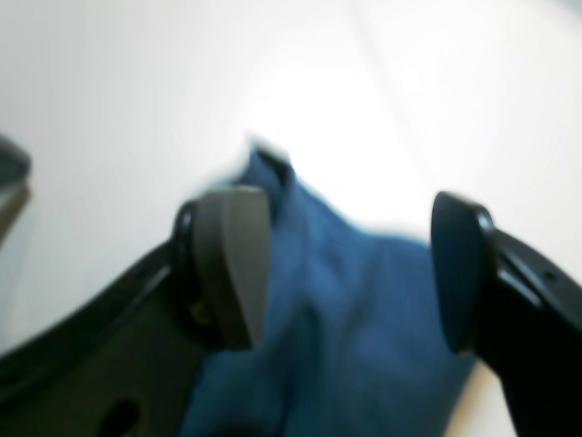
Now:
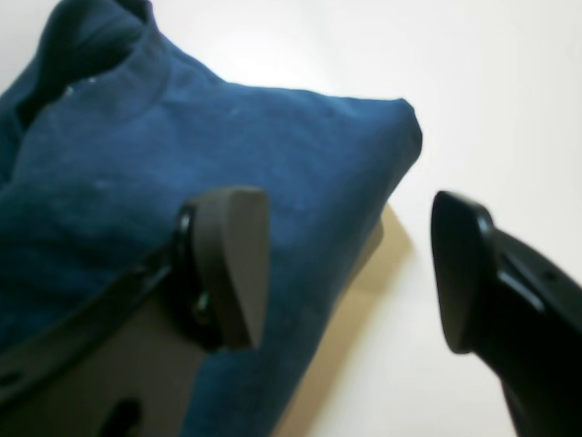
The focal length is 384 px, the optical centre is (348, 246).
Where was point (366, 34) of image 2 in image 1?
[460, 170]
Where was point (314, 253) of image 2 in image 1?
[439, 407]
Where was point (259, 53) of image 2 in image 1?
[369, 181]
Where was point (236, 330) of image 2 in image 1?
on the gripper
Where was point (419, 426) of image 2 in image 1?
out of view
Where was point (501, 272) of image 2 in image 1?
on the gripper
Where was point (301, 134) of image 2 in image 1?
[427, 289]
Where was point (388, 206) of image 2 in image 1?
hidden
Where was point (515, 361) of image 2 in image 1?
on the gripper
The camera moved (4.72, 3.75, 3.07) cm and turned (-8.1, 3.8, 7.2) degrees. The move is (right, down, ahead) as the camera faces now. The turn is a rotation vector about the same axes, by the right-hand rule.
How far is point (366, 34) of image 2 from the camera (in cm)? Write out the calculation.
Match in image 1: (460, 170)
Lens distortion: small
With the camera's turn undone = (460, 170) rotated by (8.1, -3.8, -7.2) degrees = (423, 101)
Disparity in y = 101 - 34 = 67 px
Pixels from centre = 101 - 246 = -145 px
Depth = (focal length * move down - pixels from centre * move ahead) / disparity = (384 * 3.75 - (-145) * 3.07) / 67 = (1440 - (-445.15)) / 67 = 1885.15 / 67 = 28.1 cm
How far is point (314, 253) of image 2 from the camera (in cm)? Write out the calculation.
Match in image 1: (439, 407)
Lens distortion: small
With the camera's turn undone = (439, 407) rotated by (8.1, -3.8, -7.2) degrees = (424, 335)
Disparity in x = 424 - 314 = 110 px
Pixels from centre = 424 - 348 = 76 px
Depth = (focal length * move right - pixels from centre * move ahead) / disparity = (384 * 4.72 - 76 * 3.07) / 110 = (1812.48 - 233.32) / 110 = 1579.16 / 110 = 14.4 cm
